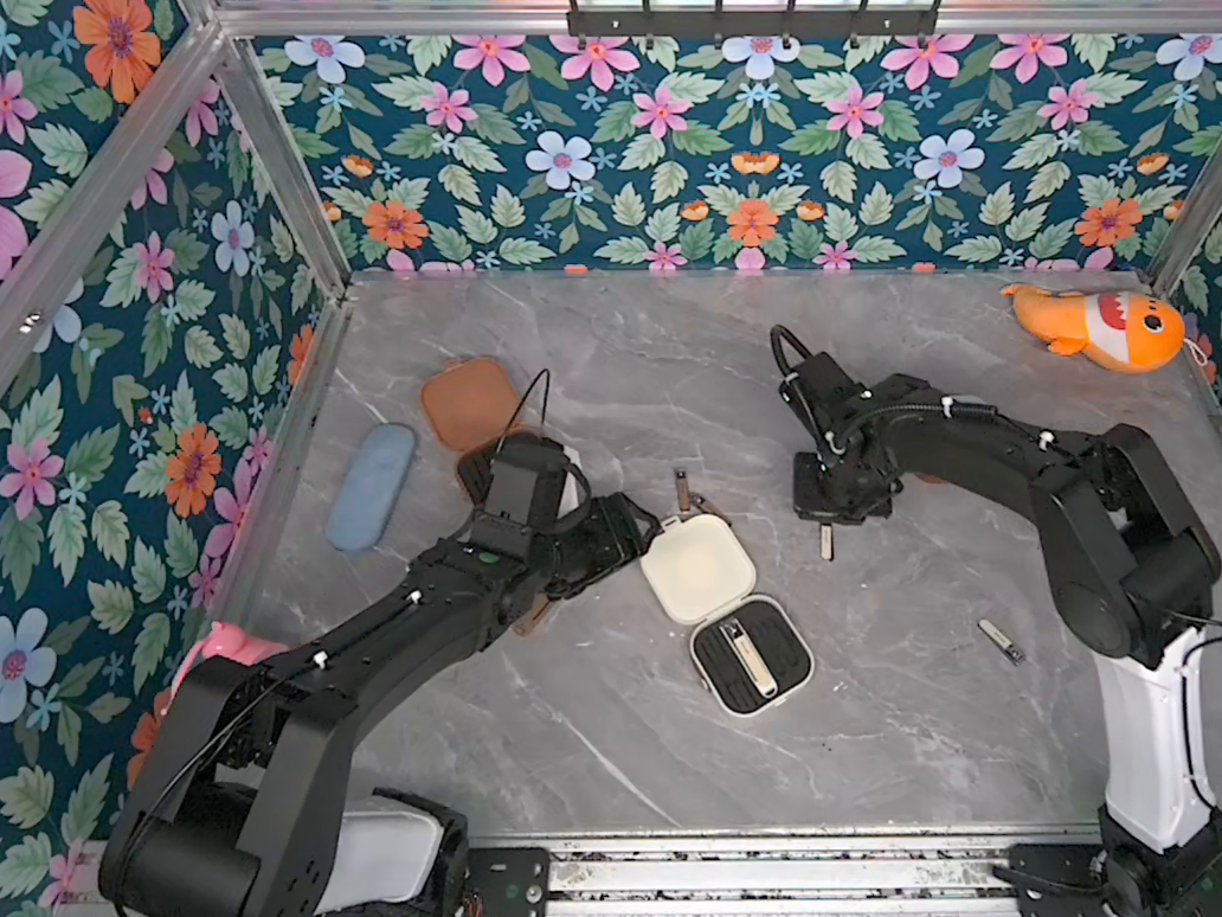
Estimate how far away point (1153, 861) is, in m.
0.65
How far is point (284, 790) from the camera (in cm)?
42.8
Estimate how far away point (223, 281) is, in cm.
102.4
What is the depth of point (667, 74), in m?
1.03
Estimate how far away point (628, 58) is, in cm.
101.0
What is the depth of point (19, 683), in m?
0.72
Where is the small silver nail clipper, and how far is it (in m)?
(1007, 647), 0.887 m
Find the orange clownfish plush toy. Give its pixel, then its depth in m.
(1118, 328), 1.061 m
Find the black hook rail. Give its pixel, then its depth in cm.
(643, 21), 94.0 cm
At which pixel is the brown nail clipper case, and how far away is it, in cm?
(467, 403), 107.2 cm
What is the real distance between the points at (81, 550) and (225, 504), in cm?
23.0
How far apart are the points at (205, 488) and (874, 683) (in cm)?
76.3
